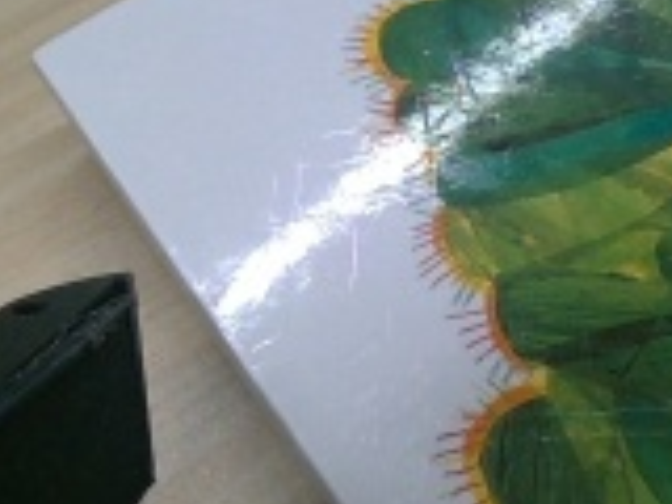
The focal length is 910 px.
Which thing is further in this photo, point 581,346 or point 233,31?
point 233,31

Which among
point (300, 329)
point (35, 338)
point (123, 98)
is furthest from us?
point (123, 98)

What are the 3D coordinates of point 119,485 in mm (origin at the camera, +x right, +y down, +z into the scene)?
(-19, 21, 88)

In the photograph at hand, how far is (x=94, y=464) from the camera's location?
0.08m

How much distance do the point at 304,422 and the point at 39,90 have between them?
3.51 inches

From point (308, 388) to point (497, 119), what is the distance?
0.04 m

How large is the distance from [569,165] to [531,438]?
1.29 inches

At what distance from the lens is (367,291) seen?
100 mm

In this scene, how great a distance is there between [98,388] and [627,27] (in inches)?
3.03

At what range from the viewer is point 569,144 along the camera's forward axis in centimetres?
10.4

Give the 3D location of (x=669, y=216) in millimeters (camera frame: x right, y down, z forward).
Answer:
(37, -4, 98)

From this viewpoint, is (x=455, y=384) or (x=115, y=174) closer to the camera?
(x=455, y=384)

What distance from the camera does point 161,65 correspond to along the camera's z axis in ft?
0.41

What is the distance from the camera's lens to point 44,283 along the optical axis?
0.461ft

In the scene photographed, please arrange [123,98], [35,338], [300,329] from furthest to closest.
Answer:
[123,98] > [300,329] > [35,338]

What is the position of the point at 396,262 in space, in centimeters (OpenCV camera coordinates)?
(0.7, 0.1, 10.1)

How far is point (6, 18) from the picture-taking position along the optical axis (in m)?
0.17

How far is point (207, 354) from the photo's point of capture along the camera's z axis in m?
0.13

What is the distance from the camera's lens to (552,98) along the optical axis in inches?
4.27

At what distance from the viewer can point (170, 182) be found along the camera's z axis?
0.12m

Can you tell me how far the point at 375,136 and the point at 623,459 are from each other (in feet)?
0.16

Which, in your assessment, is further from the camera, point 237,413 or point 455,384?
point 237,413

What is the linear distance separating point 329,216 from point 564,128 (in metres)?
0.03
